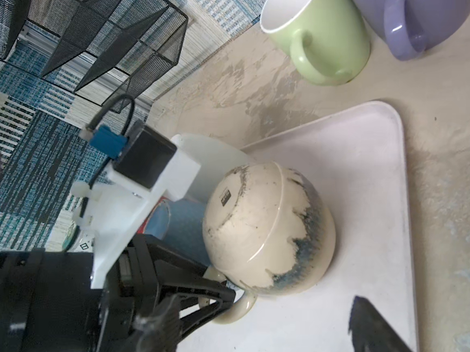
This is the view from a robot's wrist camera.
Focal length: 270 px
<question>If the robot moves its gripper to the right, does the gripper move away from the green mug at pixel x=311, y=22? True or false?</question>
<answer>False</answer>
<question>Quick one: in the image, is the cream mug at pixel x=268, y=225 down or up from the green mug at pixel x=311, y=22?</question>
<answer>down</answer>
